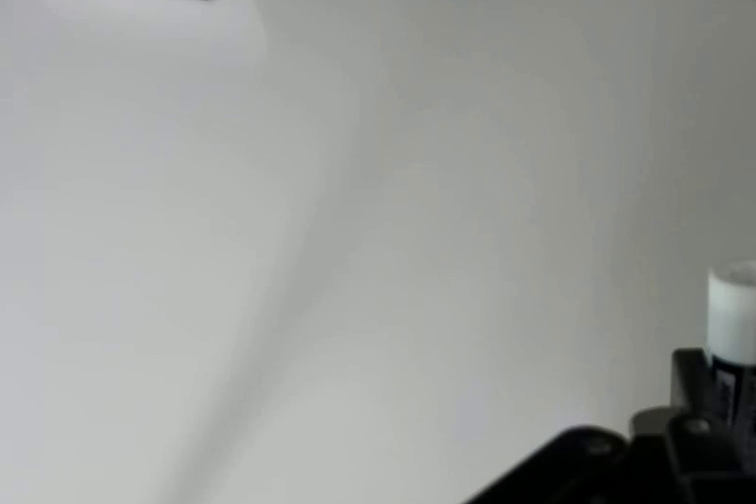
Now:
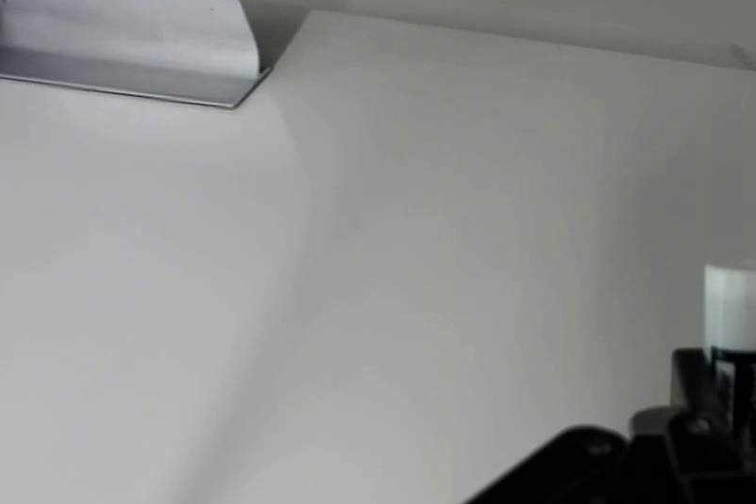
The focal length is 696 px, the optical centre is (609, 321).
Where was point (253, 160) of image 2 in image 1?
[226, 51]
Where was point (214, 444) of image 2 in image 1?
[187, 308]
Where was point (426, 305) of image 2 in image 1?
[387, 196]
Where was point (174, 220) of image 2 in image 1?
[149, 104]
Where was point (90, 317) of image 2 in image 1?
[70, 189]
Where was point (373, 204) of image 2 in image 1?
[341, 100]
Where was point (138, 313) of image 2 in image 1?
[115, 188]
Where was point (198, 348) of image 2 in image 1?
[172, 223]
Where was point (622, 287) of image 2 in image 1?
[571, 190]
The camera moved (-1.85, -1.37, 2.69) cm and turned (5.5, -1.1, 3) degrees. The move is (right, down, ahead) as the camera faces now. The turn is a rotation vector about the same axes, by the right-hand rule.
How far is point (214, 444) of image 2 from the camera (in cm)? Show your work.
Match in image 1: (187, 308)
Lens distortion: small
With the camera's turn undone = (187, 308) rotated by (-5.5, 1.1, -3) degrees = (205, 396)
Parallax in y = 396 − 444 = -48 px
Pixels from centre = 396 − 321 = 75 px
Depth = (focal length × move down − pixels from centre × move ahead) / parallax = (696 × (-1.37) − 75 × 2.69) / (-48) = (-953.52 − 201.75) / (-48) = -1155.27 / (-48) = 24.1 cm
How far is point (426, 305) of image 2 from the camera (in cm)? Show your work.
Match in image 1: (387, 196)
Lens distortion: small
With the camera's turn undone = (387, 196) rotated by (-5.5, 1.1, -3) degrees = (400, 276)
Parallax in y = 276 − 305 = -29 px
Pixels from centre = 276 − 321 = -45 px
Depth = (focal length × move down − pixels from centre × move ahead) / parallax = (696 × (-1.37) − (-45) × 2.69) / (-29) = (-953.52 − (-121.05)) / (-29) = -832.47 / (-29) = 28.7 cm
